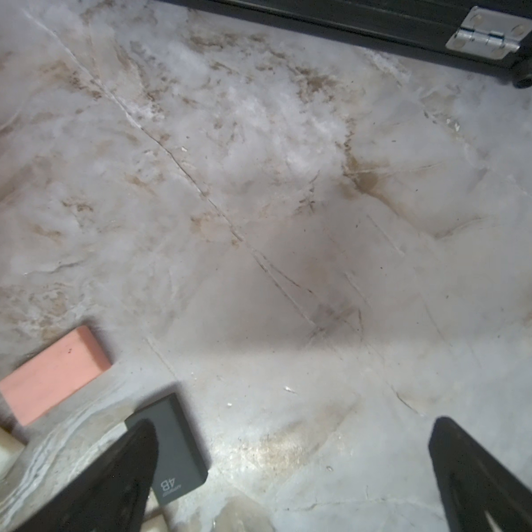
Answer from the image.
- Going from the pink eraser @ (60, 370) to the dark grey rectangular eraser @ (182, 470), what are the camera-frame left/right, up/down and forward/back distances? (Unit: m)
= 0.060 right / 0.047 down / 0.001 forward
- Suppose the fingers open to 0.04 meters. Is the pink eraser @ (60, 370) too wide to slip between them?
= nope
